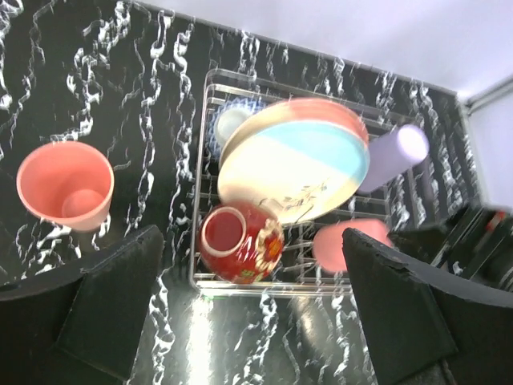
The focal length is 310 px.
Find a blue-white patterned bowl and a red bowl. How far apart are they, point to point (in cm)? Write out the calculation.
Blue-white patterned bowl: at (230, 115), depth ≈ 43.6 cm
Red bowl: at (241, 236), depth ≈ 36.7 cm
Difference across the image ≈ 16.0 cm
Depth difference = 43.6 - 36.7 = 6.9 cm
Straight-line distance = √(difference across the image² + depth difference²) = √(16.0² + 6.9²) = 17.4 cm
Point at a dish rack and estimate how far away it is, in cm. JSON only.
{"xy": [296, 276], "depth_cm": 51.7}
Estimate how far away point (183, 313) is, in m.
0.440
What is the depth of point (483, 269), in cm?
31.2
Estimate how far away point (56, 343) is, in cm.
7.1
